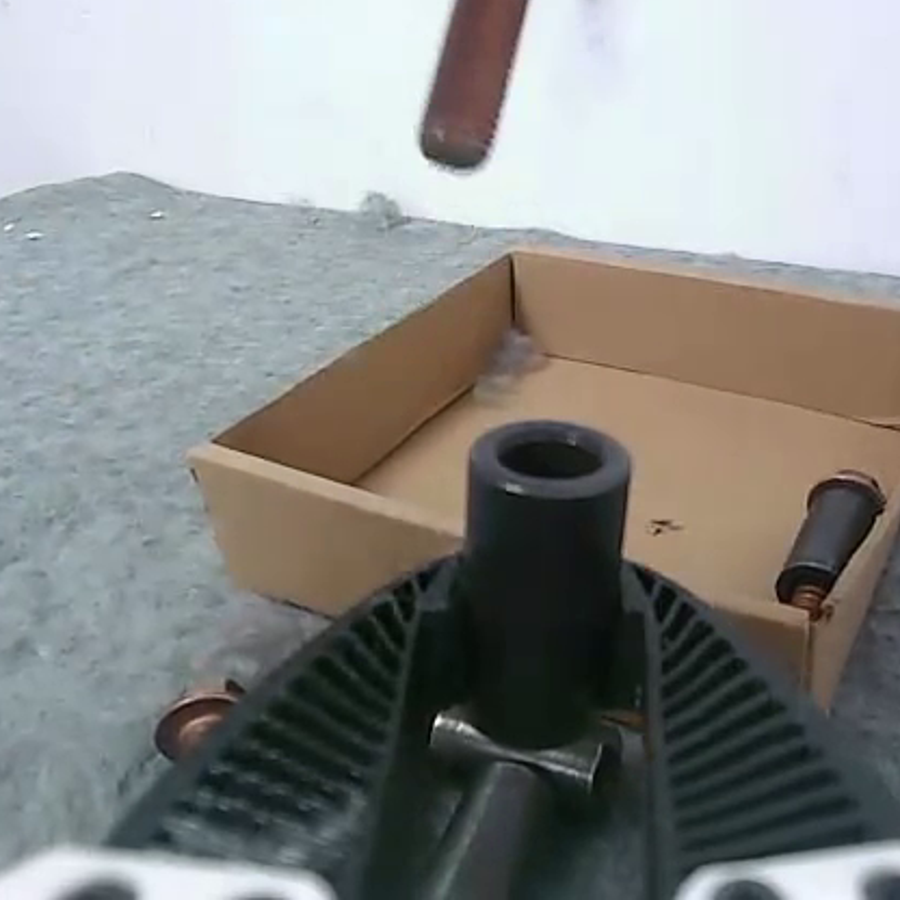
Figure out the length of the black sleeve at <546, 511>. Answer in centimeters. Around 4.0 cm
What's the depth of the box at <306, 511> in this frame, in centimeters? Around 21.3 cm
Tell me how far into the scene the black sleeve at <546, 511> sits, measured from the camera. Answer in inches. Around 4.1 in
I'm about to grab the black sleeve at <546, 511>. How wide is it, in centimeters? Around 1.9 cm
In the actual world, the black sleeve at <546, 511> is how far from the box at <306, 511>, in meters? Around 0.125 m
